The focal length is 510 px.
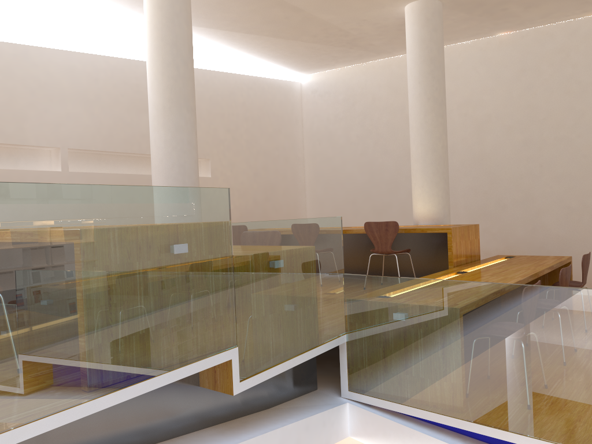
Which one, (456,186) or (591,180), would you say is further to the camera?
(456,186)

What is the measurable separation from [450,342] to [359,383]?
2.39 feet

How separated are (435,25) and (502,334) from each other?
4.26 metres

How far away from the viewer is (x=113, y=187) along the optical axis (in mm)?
1917

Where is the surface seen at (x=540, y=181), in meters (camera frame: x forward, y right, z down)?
(6.72, 3.21, -0.53)

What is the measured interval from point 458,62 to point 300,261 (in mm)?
5543

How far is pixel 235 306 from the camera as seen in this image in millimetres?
2472

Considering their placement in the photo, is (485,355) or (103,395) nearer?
(103,395)

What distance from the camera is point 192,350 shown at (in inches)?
87.8

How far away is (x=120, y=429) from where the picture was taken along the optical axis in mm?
2193

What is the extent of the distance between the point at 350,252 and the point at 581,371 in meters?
4.12

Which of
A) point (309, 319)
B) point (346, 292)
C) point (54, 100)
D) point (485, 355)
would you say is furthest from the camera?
point (54, 100)

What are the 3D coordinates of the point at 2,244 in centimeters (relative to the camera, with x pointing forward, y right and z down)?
(158, -90, 7)

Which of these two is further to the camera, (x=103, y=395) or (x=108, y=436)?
(x=108, y=436)

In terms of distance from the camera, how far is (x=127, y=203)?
77.5 inches

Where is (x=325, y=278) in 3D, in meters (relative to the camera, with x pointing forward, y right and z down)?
(3.17, 0.18, 0.35)

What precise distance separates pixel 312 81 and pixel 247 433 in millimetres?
7294

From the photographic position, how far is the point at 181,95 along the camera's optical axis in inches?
181

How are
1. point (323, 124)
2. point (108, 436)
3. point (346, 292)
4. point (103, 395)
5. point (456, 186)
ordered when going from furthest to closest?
1. point (323, 124)
2. point (456, 186)
3. point (346, 292)
4. point (108, 436)
5. point (103, 395)

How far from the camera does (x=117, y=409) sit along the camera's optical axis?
7.16ft

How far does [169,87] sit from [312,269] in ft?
7.99

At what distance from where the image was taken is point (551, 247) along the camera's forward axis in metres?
6.67

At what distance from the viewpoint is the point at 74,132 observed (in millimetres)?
5778
